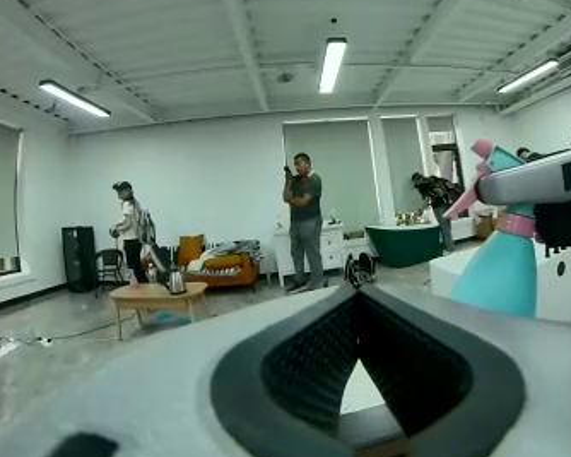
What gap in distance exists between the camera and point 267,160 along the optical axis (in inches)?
167.92

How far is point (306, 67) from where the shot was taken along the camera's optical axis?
2.774 meters

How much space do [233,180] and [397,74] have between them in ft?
10.024

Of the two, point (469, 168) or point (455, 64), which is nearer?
point (455, 64)

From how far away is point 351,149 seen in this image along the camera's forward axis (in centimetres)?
425.9

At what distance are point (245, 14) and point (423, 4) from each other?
1.707 meters

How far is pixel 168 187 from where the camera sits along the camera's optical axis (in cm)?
433.3

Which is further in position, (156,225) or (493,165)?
(156,225)

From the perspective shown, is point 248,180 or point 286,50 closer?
point 286,50

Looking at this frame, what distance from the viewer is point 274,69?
2.787m

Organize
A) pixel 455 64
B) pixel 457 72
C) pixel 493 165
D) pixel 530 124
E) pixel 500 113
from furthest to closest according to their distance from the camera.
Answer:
pixel 500 113, pixel 530 124, pixel 457 72, pixel 455 64, pixel 493 165

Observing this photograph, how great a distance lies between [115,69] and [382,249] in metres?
4.341

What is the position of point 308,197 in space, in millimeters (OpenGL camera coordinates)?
(264, 355, -3021)

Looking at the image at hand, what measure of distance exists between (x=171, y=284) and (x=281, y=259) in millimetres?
1733

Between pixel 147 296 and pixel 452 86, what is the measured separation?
5269 millimetres

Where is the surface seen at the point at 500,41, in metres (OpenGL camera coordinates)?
(2.608, 2.236, -1.910)

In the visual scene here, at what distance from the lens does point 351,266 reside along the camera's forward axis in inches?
133.24

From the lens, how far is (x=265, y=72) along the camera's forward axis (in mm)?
2990

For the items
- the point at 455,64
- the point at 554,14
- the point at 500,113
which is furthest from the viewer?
the point at 500,113

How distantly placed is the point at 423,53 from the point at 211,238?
4110 mm

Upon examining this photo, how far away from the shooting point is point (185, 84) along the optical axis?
10.550 ft

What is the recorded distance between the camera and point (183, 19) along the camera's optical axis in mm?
1882

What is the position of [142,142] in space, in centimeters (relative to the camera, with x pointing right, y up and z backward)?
(-256.7, 136.7, -428.2)
